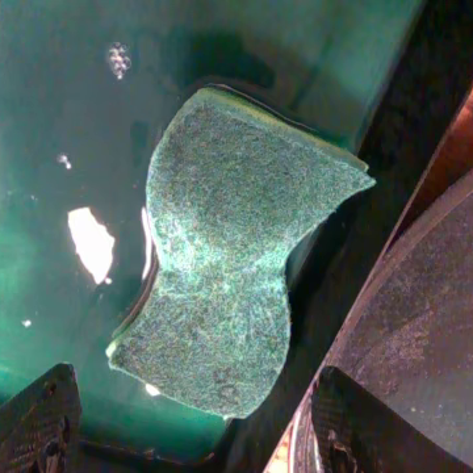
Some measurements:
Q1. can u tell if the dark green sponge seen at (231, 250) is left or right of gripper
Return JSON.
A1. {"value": "right"}

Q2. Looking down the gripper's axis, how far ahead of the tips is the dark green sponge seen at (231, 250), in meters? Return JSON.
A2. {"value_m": 0.064}

